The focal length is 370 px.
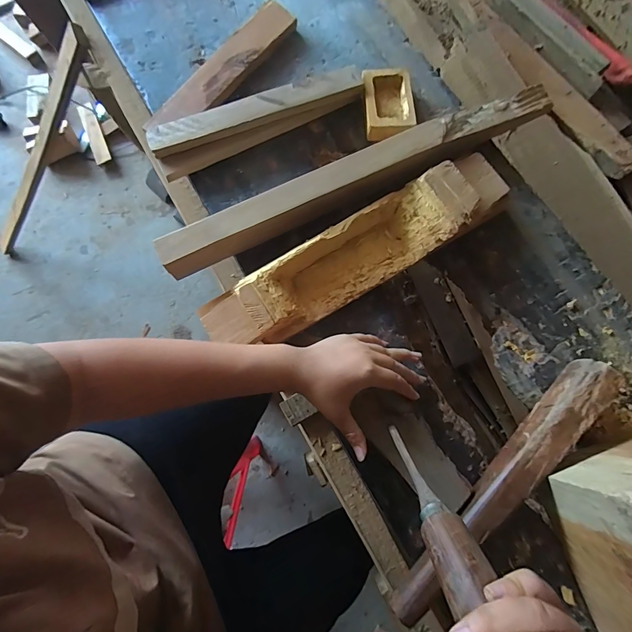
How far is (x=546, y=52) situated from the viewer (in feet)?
2.84

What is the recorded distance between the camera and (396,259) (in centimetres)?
46.6

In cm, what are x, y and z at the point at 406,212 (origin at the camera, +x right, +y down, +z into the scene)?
(11.2, -12.9, 46.5)

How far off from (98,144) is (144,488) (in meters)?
1.22

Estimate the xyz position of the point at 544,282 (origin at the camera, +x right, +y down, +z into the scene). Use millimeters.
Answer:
(287, -42, 473)

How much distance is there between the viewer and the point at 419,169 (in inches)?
18.96

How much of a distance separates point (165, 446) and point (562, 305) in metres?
0.61

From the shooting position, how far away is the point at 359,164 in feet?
1.50

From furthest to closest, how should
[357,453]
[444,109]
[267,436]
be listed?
[267,436] → [444,109] → [357,453]

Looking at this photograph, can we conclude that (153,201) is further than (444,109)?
Yes

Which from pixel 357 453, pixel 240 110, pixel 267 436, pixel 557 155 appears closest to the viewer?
pixel 357 453

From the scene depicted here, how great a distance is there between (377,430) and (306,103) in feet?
1.40

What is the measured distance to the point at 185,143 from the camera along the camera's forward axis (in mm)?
478

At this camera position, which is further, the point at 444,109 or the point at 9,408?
the point at 444,109

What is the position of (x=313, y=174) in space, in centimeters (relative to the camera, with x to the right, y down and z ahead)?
(-0.3, -17.2, 45.1)

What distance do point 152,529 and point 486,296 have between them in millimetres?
474

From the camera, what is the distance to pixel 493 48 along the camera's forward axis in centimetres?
79.2

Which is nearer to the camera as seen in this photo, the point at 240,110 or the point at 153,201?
the point at 240,110

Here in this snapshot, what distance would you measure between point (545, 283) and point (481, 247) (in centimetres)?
8.9

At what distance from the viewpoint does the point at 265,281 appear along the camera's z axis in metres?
0.42

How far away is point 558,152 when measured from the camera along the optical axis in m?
0.77

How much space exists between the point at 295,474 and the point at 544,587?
3.066 ft

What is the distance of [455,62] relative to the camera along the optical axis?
0.83 meters
